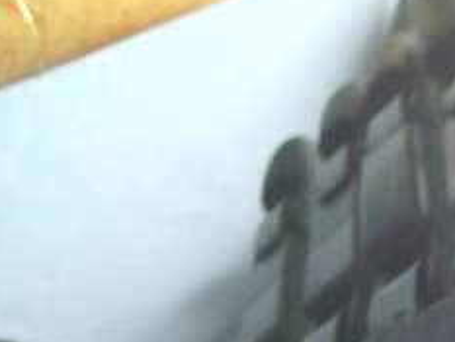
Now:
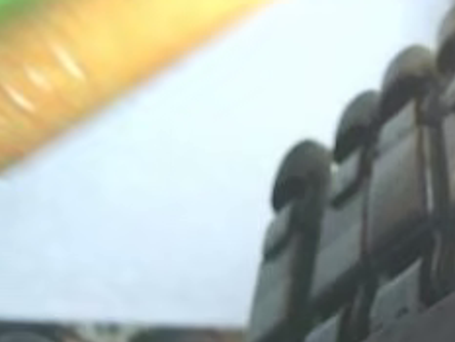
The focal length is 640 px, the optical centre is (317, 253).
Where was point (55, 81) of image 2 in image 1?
[4, 26]
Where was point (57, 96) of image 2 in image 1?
[2, 44]
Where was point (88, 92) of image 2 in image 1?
[36, 47]
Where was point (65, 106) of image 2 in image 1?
[7, 57]
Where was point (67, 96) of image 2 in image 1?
[12, 46]
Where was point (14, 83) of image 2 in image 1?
out of view
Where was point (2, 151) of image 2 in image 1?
out of view
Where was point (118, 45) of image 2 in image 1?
[81, 3]
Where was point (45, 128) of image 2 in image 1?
out of view
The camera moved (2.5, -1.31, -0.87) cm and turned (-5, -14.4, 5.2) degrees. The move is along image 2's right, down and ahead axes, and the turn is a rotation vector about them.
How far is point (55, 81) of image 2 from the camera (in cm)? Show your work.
Same point in image 1: (4, 26)
Lens distortion: small
With the camera's turn undone = (4, 26) rotated by (5, 14.4, -5.2) degrees = (158, 5)
Disparity in x = 158 − 55 = 103 px
Pixels from centre = 158 − 317 = -159 px
Depth = (focal length × move right − pixels from centre × move ahead) ÷ disparity = (640 × 2.5 − (-159) × (-0.87)) ÷ 103 = (1600 − 138.33) ÷ 103 = 1461.67 ÷ 103 = 14.2 cm
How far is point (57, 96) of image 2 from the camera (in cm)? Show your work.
Same point in image 1: (2, 44)
Lens distortion: small
With the camera's turn undone = (2, 44) rotated by (5, 14.4, -5.2) degrees = (159, 23)
Disparity in x = 159 − 57 = 102 px
Pixels from centre = 159 − 317 = -158 px
Depth = (focal length × move right − pixels from centre × move ahead) ÷ disparity = (640 × 2.5 − (-158) × (-0.87)) ÷ 102 = (1600 − 137.46) ÷ 102 = 1462.54 ÷ 102 = 14.3 cm
